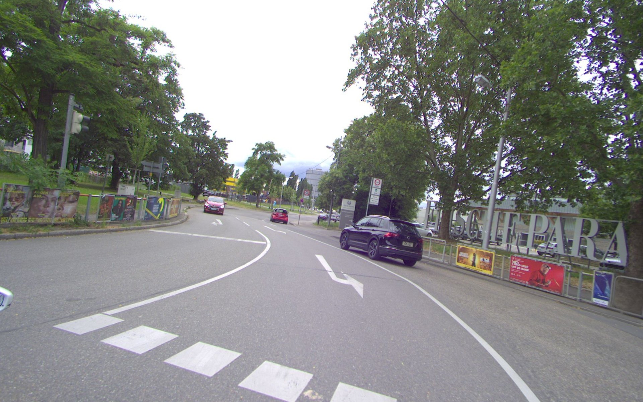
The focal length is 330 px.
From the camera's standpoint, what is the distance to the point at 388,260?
1369cm

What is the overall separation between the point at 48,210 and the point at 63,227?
1.95ft

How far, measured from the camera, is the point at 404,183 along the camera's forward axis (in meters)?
25.6

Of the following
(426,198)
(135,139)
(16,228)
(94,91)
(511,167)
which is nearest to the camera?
(16,228)

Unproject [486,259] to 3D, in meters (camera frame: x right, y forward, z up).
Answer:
(6.38, 12.91, -1.84)

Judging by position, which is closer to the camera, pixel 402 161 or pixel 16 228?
pixel 16 228

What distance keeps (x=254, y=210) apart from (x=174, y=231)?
4813 cm

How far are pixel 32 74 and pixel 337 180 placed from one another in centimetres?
2662

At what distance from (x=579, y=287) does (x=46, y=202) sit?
1708 cm

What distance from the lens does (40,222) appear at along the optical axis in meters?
8.35

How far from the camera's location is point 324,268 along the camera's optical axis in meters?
8.70

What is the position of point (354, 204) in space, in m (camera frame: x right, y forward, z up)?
(3.43, 35.63, 0.62)

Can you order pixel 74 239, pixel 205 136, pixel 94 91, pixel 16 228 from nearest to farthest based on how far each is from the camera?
1. pixel 16 228
2. pixel 74 239
3. pixel 94 91
4. pixel 205 136

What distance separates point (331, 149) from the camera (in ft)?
121

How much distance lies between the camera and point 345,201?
35.3 m

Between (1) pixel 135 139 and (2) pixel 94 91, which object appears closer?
(2) pixel 94 91

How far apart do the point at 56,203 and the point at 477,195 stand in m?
26.3

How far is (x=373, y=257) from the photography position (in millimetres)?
12095

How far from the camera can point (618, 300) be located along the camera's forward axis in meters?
8.99

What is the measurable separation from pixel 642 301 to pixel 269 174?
202ft

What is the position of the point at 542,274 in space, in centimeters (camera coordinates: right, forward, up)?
(726, 1096, -207)

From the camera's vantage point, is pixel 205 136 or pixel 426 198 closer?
pixel 426 198

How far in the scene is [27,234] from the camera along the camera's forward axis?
7.66 m
